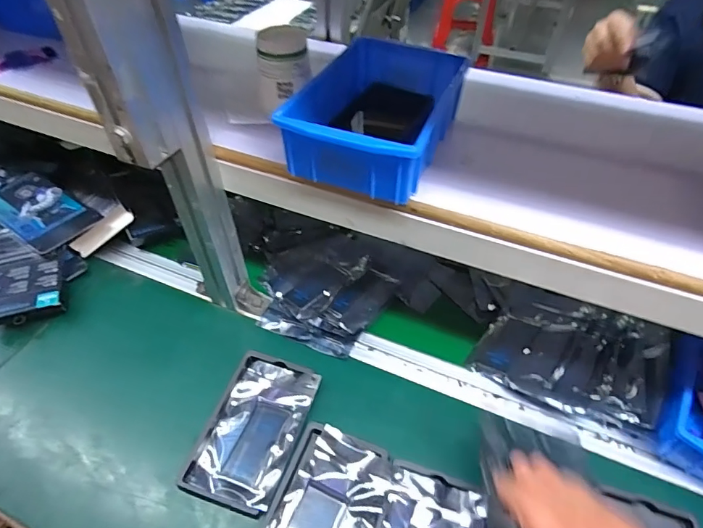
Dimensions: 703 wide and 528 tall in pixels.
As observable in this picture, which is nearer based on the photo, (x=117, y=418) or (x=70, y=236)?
(x=117, y=418)

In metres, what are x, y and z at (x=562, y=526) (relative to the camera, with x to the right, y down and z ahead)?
(0.141, 0.175, 0.293)

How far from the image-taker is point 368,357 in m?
0.541

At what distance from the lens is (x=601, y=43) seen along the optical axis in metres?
0.629

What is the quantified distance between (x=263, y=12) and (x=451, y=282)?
3.745ft

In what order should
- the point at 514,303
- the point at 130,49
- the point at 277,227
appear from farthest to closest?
the point at 277,227 > the point at 514,303 > the point at 130,49

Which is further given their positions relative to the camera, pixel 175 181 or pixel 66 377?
pixel 66 377

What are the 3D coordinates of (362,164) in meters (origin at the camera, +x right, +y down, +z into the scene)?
(0.010, -0.085, 0.373)

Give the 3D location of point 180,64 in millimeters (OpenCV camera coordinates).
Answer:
(-146, -171, 376)

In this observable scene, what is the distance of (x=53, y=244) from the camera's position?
0.616m

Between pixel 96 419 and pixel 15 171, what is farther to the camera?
pixel 15 171

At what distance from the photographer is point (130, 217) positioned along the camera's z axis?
0.660 m

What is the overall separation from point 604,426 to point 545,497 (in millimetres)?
218

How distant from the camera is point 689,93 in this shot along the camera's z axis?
2.612 ft

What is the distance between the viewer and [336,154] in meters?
0.378

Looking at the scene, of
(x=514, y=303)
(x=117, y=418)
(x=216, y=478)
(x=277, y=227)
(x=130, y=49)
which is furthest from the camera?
(x=277, y=227)

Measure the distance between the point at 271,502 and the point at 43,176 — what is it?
62.1 cm

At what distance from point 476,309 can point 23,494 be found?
0.543 meters

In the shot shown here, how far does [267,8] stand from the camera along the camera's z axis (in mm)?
1356

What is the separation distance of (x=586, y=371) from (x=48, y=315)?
0.662m

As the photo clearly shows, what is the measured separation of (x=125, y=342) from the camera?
55.5 centimetres

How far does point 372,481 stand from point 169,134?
14.93 inches

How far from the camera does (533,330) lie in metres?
0.541
